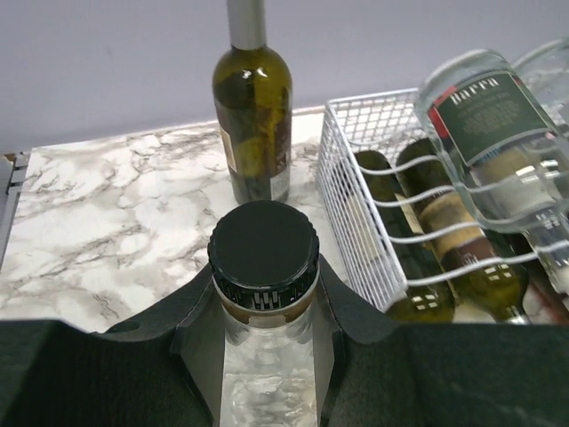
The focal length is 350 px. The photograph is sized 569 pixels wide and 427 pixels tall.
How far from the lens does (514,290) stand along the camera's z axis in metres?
0.345

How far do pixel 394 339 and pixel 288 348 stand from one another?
9.7 cm

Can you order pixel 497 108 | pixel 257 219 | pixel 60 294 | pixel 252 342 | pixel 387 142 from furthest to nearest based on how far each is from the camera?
pixel 387 142 > pixel 60 294 > pixel 497 108 > pixel 252 342 > pixel 257 219

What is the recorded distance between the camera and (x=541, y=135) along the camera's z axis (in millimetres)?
272

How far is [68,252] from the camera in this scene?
427mm

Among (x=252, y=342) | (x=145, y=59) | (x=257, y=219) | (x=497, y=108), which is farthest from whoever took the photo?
(x=145, y=59)

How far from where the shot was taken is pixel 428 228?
397mm

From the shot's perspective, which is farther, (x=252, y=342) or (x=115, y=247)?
(x=115, y=247)

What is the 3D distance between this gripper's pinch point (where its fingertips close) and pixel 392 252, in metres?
0.152

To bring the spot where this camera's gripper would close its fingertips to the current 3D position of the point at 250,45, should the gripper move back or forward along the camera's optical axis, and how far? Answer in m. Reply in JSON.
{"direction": "forward", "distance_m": 0.124}

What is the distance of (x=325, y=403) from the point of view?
0.085 meters

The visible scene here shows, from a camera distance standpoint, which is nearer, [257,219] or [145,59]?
[257,219]

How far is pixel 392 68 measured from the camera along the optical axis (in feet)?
1.773

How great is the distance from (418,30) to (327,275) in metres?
0.506

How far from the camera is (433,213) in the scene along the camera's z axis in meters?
0.391

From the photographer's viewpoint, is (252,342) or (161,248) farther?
(161,248)

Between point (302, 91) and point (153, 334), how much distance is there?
52.7cm

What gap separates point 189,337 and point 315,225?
37.9 cm

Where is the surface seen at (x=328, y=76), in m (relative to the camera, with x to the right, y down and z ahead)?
(0.063, -0.216, 0.529)

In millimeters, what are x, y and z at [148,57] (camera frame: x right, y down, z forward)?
(-180, -208, 448)

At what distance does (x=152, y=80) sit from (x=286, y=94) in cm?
25.5

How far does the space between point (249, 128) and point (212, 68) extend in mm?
210

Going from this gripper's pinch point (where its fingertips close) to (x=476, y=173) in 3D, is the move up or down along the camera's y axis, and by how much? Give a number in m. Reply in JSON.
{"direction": "up", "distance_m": 0.057}

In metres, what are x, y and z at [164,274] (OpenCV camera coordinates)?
(-0.147, 0.067, 0.415)

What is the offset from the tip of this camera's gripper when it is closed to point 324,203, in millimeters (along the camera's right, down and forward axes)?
(55, -38, 305)

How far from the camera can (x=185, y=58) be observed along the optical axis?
45.9 cm

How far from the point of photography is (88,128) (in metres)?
0.516
